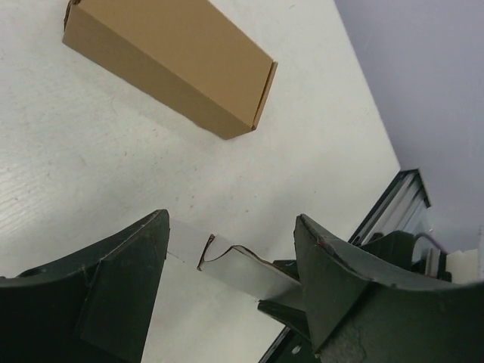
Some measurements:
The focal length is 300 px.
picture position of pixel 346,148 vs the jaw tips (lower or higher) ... Higher.
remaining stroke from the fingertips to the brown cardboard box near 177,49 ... 17.0 centimetres.
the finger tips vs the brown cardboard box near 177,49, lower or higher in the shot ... Lower.
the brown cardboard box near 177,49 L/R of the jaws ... Left.
